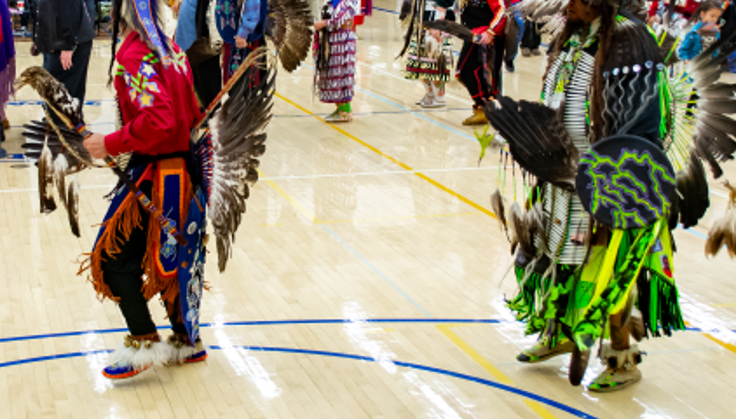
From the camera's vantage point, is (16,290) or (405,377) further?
(16,290)

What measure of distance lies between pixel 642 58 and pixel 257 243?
9.00 ft

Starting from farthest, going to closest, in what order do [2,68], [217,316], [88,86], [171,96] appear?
[88,86], [2,68], [217,316], [171,96]

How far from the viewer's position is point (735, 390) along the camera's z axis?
4366 mm

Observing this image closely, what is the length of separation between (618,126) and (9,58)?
5168mm

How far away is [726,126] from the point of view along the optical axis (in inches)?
170

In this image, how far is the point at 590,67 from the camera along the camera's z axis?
4.04 meters

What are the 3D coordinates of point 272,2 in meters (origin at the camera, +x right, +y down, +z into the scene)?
(-0.62, -1.35, 7.76)

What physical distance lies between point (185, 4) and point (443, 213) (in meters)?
2.31

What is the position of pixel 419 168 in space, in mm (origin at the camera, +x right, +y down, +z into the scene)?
(340, -275, 8074)

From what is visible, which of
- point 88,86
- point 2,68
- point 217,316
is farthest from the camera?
point 88,86

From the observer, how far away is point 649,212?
4010 millimetres

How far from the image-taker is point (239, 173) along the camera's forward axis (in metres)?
4.18

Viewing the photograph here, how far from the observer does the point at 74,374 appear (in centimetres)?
434

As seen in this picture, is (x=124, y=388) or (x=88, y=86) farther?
(x=88, y=86)

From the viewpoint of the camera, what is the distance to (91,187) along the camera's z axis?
749 cm

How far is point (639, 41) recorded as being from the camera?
156 inches

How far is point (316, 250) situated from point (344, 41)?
3916 mm

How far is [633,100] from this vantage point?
3.97 meters

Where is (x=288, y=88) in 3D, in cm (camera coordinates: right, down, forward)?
(-80, -123, 1209)

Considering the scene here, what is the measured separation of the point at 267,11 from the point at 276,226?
5.97 feet

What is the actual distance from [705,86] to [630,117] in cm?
50
